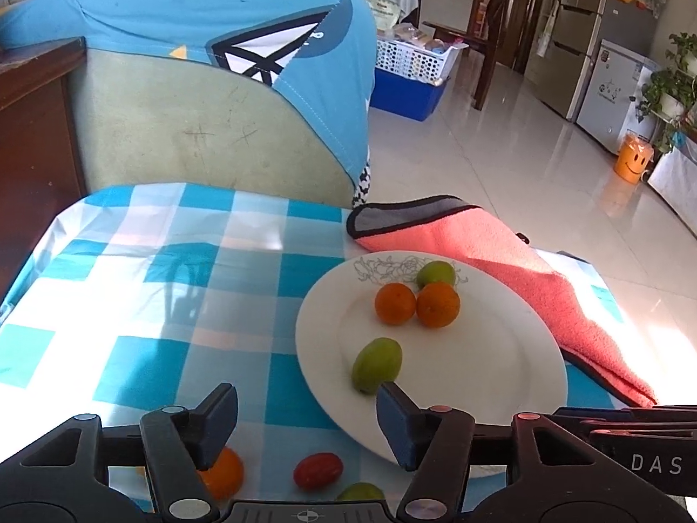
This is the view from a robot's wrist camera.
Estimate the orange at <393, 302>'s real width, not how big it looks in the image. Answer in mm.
31 mm
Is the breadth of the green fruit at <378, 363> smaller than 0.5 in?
No
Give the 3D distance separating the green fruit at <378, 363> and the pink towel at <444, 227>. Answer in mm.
189 mm
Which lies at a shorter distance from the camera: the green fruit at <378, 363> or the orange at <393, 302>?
The green fruit
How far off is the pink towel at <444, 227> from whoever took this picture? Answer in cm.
37.0 cm
